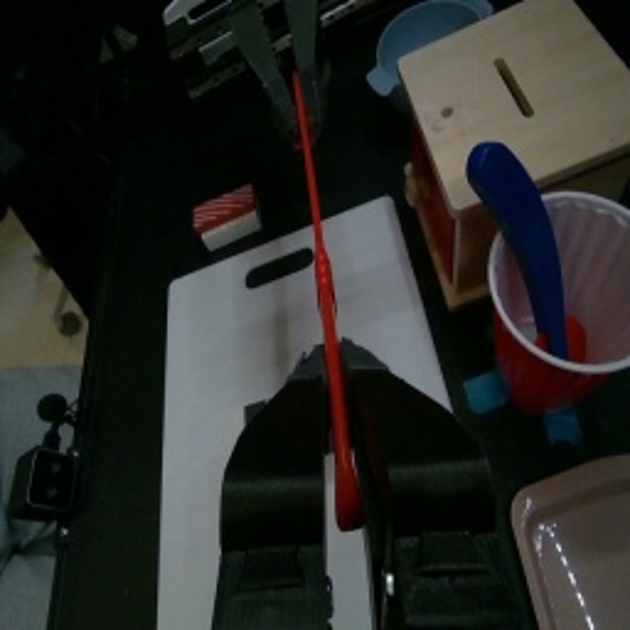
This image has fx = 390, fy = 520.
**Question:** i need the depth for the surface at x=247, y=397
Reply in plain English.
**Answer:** The surface at x=247, y=397 is at a depth of 371 mm.

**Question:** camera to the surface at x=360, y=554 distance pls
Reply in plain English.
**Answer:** From where the picture was taken, the surface at x=360, y=554 is about 295 mm away.

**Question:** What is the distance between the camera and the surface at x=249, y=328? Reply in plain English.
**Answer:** The distance from the camera to the surface at x=249, y=328 is 402 mm.

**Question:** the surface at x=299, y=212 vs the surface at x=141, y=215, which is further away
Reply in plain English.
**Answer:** Given the surface at x=299, y=212 and the surface at x=141, y=215, the farther one from the lens is the surface at x=141, y=215.

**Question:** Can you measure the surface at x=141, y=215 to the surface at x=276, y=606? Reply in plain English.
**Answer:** Going straight from the surface at x=141, y=215 to the surface at x=276, y=606 covers 525 mm.

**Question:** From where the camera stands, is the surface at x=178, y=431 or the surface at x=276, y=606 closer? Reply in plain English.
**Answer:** In this photo, of the surface at x=178, y=431 and the surface at x=276, y=606, the one closer to the camera is the surface at x=276, y=606.

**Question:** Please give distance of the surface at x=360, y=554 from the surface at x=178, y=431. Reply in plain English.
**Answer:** Measured point to point, the surface at x=360, y=554 and the surface at x=178, y=431 are 193 mm apart.

